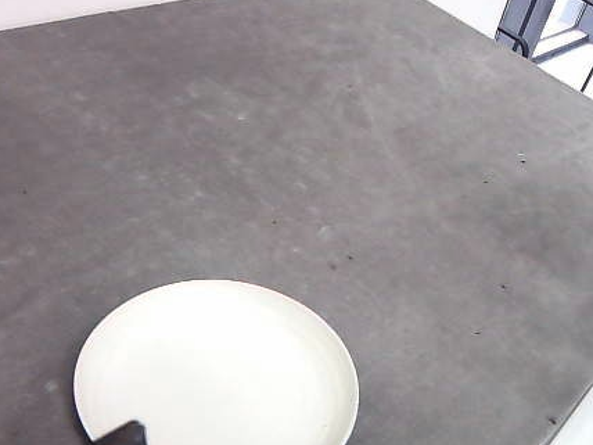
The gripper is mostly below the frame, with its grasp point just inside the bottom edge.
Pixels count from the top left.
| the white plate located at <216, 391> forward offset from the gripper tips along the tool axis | 32.6 centimeters |
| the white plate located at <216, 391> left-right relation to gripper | left |
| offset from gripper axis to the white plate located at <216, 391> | 13.0 centimeters left, 18.0 centimeters down |
